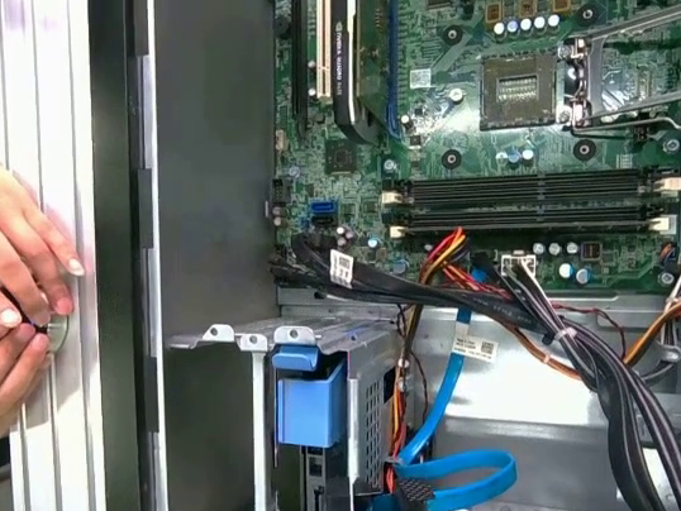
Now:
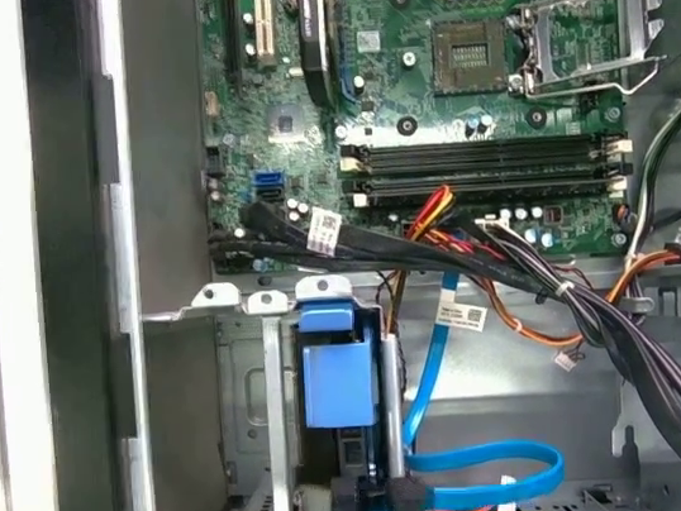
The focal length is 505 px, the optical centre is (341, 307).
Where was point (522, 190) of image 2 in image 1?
[552, 228]
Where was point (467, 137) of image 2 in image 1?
[510, 170]
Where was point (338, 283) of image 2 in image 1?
[306, 334]
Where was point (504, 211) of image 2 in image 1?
[537, 246]
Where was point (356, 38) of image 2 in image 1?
[409, 76]
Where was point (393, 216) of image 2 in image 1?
[428, 246]
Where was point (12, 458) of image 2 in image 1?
hidden
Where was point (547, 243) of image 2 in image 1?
[582, 279]
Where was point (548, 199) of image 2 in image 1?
[589, 234]
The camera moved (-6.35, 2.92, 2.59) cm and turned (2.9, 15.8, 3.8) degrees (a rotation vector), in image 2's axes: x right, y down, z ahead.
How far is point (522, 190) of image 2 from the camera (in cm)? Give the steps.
Match in image 1: (552, 228)
Lens distortion: small
Without the rotation = (552, 228) rotated by (-2.9, -15.8, -3.8) degrees = (397, 250)
Parallax in x = 397 - 522 = -125 px
Pixels from centre = 397 - 341 = 56 px
Depth = (focal length * move right - pixels from centre * move ahead) / parallax = (505 * (-6.35) - 56 * 2.59) / (-125) = (-3206.75 - 145.04) / (-125) = -3351.79 / (-125) = 26.8 cm
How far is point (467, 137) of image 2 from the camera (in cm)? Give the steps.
Match in image 1: (510, 170)
Lens distortion: small
Without the rotation = (510, 170) rotated by (-2.9, -15.8, -3.8) degrees = (356, 197)
Parallax in x = 356 - 467 = -111 px
Pixels from centre = 356 - 341 = 15 px
Depth = (focal length * move right - pixels from centre * move ahead) / parallax = (505 * (-6.35) - 15 * 2.59) / (-111) = (-3206.75 - 38.85) / (-111) = -3245.6 / (-111) = 29.2 cm
